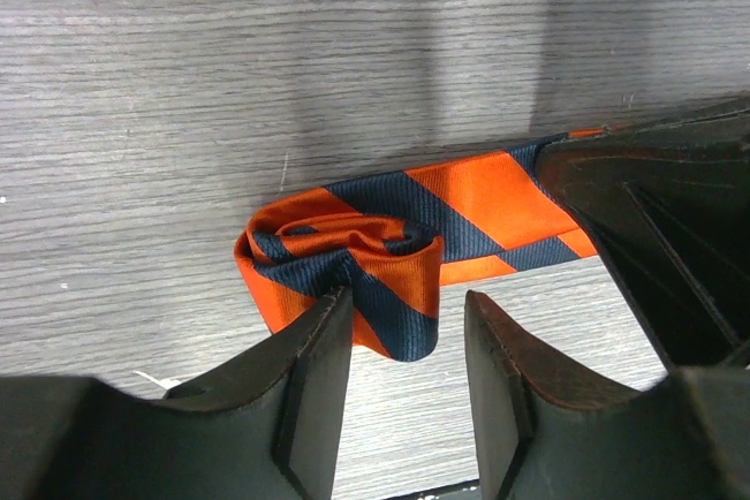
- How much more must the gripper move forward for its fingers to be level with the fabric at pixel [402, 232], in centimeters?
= 1.3
